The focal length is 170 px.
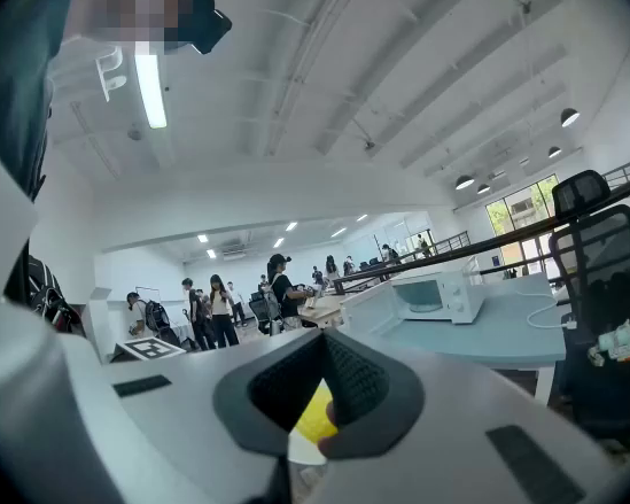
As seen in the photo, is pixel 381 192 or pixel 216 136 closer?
pixel 216 136

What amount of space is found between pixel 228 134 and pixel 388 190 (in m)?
3.91

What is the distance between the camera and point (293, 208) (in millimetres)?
2974

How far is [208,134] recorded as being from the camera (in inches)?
86.51

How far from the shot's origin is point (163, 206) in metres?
2.12

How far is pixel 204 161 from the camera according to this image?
8.212 feet

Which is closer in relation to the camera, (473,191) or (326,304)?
(326,304)

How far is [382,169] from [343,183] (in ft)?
5.60

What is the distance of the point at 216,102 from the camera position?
1732mm

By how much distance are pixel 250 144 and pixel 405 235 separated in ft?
16.77

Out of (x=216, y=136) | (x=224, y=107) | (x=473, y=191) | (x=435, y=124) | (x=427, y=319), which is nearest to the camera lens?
(x=427, y=319)

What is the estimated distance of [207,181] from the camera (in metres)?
2.46

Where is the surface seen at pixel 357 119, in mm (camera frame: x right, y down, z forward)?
(830, -2638, 2868)

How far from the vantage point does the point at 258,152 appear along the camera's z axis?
2.67 metres

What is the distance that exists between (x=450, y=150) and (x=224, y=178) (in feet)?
20.35

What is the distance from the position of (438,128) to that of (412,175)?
6.027ft

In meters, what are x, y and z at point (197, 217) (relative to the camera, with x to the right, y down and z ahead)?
(-1.749, -0.496, 2.294)

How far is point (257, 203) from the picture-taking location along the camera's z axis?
8.928 ft

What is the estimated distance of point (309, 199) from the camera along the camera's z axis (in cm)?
315.6

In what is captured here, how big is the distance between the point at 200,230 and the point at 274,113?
2.00 m

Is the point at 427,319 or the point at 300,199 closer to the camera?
the point at 427,319

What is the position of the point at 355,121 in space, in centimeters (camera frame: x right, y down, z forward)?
(69.7, -232.4, 256.2)

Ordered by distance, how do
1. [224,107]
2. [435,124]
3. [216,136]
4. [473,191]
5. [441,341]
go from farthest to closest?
[473,191] → [435,124] → [216,136] → [224,107] → [441,341]
